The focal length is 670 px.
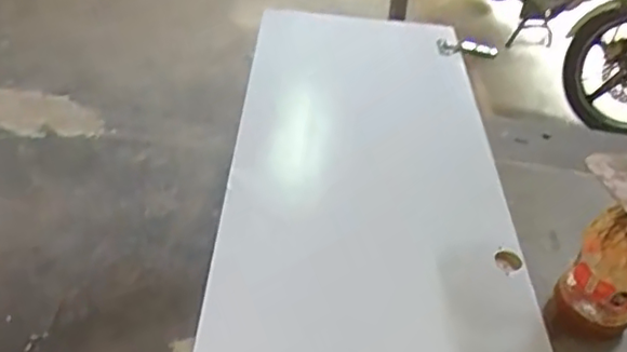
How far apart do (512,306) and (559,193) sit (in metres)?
0.24

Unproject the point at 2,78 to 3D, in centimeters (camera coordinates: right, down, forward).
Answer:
(-112.9, -35.5, 242.8)

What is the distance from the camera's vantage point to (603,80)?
247.4 cm

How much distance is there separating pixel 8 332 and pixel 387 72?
1.15 m

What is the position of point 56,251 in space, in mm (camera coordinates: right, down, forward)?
(-754, 221, 1963)

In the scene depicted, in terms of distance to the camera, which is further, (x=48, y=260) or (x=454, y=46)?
(x=48, y=260)

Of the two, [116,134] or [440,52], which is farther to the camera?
[116,134]

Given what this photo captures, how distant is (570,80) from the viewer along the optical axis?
8.368ft

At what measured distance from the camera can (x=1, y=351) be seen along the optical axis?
1651 millimetres

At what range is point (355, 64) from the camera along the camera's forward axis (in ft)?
4.11

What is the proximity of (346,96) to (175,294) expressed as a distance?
0.83 metres

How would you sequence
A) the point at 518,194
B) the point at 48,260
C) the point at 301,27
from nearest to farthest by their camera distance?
the point at 518,194 < the point at 301,27 < the point at 48,260

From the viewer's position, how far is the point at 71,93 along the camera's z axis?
99.26 inches

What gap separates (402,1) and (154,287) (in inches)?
38.18

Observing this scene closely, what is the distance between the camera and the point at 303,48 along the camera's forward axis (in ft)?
4.01

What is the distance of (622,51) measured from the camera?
2386mm

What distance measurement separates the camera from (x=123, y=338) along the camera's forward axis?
1.69m

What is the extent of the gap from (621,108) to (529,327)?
196.4cm

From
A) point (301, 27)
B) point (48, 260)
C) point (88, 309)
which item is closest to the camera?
point (301, 27)

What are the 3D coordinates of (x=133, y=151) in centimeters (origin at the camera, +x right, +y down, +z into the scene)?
(-60.0, -8.1, 222.7)

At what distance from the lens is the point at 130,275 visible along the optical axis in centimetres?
179.9

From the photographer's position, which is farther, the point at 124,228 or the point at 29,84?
the point at 29,84

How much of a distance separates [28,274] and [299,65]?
120.1 centimetres
